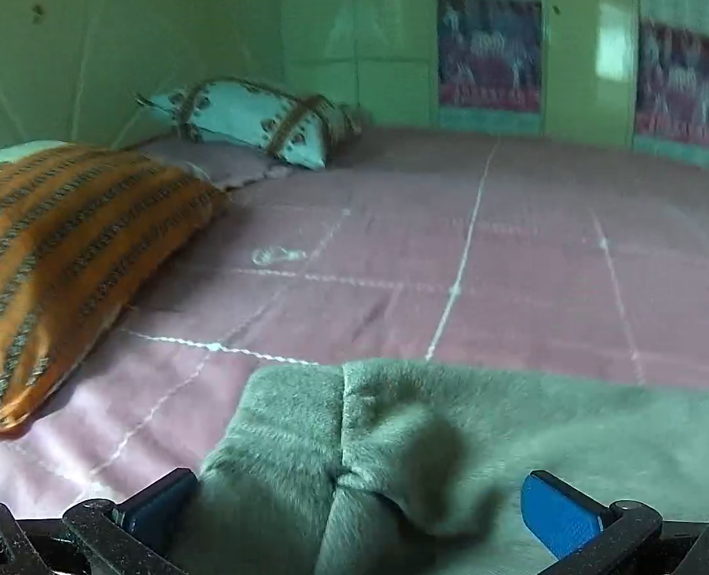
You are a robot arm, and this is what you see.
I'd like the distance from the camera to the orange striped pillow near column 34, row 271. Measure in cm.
30.6cm
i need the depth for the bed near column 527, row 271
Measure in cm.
43.8cm
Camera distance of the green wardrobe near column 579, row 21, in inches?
57.9in
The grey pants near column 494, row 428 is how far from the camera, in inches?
8.9in
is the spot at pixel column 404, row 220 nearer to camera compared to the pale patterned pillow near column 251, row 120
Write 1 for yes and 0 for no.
1
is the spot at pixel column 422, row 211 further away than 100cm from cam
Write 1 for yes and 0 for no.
0
